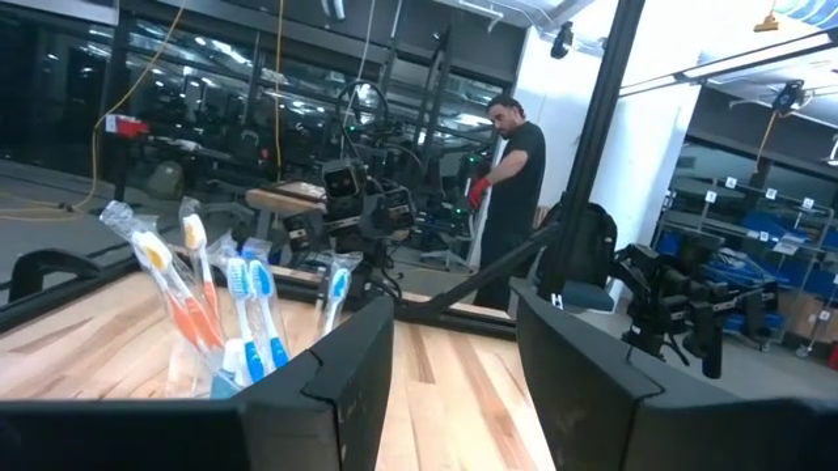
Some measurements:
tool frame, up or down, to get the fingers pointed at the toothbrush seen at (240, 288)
Down
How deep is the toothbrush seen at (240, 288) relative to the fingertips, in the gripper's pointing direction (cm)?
19.0 cm
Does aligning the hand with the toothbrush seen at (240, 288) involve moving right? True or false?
False
